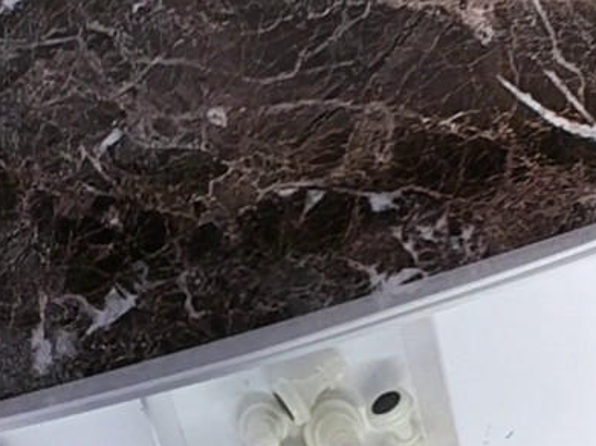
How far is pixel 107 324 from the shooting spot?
0.529 feet

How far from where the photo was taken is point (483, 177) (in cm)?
17.9

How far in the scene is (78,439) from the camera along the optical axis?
150mm

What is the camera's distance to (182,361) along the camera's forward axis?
139 mm

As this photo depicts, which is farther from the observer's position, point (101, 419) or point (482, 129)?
point (482, 129)

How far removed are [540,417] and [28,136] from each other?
20.9 cm

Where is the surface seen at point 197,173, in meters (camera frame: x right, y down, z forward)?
(-0.032, -0.016, 0.169)

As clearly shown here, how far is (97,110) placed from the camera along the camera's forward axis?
0.168 meters

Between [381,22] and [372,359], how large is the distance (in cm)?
11.9

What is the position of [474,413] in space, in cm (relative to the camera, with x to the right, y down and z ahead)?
(6.2, 6.5, 16.7)

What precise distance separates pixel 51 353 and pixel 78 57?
0.338 ft

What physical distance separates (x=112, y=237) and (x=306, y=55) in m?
0.090

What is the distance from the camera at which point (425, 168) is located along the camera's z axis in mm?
177

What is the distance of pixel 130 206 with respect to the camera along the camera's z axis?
166mm

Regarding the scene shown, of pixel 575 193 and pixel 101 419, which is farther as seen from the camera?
pixel 575 193

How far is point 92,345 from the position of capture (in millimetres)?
160

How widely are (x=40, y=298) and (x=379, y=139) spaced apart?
126 mm

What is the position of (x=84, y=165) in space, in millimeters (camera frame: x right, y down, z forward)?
(-71, -20, 166)

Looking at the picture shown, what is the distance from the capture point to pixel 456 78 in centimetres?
18.2

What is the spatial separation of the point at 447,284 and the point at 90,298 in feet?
0.366
